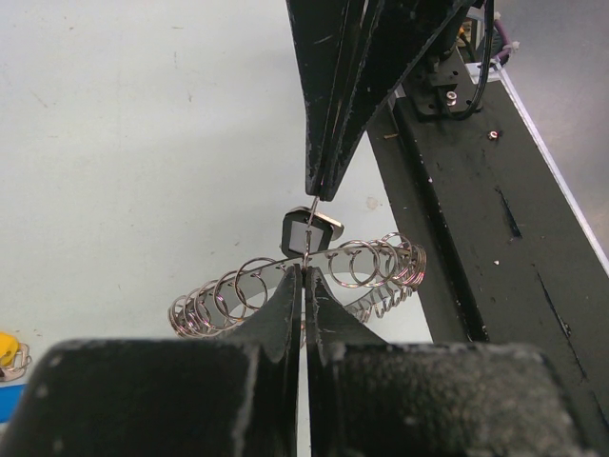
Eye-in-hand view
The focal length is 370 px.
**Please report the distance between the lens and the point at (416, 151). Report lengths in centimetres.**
Maybe 35.1 cm.

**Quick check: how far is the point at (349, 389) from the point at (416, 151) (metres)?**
Roughly 0.345 m.

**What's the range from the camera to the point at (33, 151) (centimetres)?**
Somewhere near 33.1 cm.

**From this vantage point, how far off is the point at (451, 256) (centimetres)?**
Approximately 31.1 cm.

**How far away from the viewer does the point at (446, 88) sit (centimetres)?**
Maybe 37.2 cm.

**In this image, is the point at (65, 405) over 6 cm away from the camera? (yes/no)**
no

